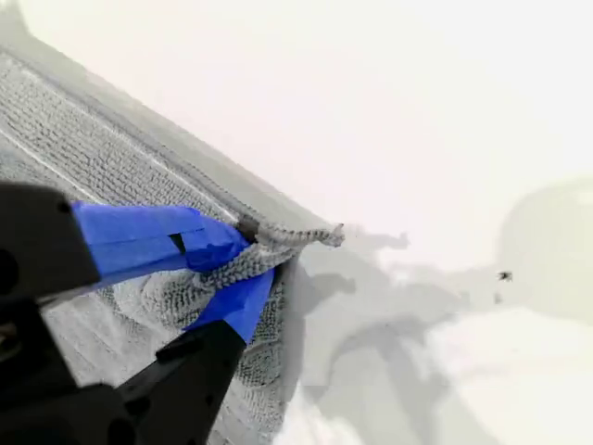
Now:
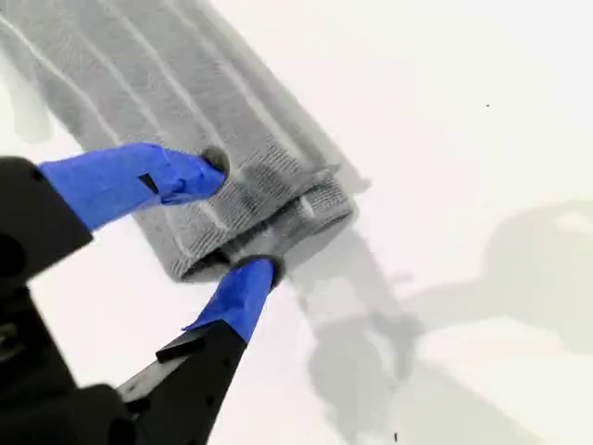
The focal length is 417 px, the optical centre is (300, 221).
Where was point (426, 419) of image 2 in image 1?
out of view
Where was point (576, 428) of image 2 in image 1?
out of view
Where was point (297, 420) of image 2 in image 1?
out of view
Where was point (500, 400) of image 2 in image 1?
out of view
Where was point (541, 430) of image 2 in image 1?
out of view
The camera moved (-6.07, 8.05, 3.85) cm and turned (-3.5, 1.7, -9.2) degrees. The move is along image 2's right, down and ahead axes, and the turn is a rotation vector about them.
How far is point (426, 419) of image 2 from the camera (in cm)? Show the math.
In image 1: out of view, so can't triangulate
Depth ≈ 19.6 cm
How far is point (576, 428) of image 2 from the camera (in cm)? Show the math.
In image 1: out of view, so can't triangulate
Depth ≈ 16.6 cm
